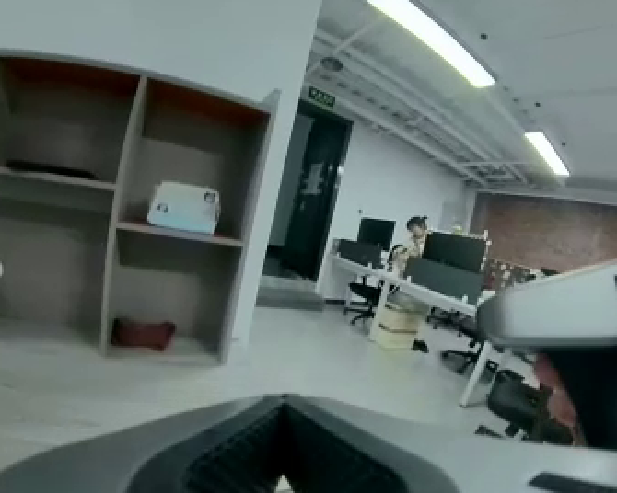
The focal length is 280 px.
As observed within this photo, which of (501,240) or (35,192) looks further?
(501,240)

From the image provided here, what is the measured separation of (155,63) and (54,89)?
0.22 metres

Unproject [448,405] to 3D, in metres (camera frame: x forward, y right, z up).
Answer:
(1.827, 1.085, -1.183)

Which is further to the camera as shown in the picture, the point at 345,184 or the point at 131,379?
the point at 345,184

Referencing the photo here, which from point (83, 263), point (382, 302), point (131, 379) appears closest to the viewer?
point (131, 379)

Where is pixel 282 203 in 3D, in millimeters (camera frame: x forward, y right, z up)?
(4445, -408, 702)

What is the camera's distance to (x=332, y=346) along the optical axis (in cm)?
250.7

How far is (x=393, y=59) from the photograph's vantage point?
2415mm

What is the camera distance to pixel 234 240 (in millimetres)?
525

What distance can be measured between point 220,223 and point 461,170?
4862mm

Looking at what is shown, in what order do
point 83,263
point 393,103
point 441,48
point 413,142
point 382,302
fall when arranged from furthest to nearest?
1. point 413,142
2. point 393,103
3. point 382,302
4. point 441,48
5. point 83,263

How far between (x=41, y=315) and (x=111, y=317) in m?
0.20

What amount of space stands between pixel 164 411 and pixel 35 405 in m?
0.20

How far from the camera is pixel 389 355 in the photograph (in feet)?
8.52

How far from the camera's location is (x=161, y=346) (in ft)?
1.75

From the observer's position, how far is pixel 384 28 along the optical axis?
2.01 meters

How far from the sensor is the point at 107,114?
18.35 inches

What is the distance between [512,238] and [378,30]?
4059mm

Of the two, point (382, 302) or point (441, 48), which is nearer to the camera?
point (441, 48)

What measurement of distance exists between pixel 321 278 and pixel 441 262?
70.25 inches

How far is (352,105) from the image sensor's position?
3309 millimetres

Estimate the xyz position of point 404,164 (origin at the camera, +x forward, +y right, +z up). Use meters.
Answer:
(4.259, 1.512, 1.293)

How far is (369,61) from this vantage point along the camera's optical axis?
237.3 centimetres
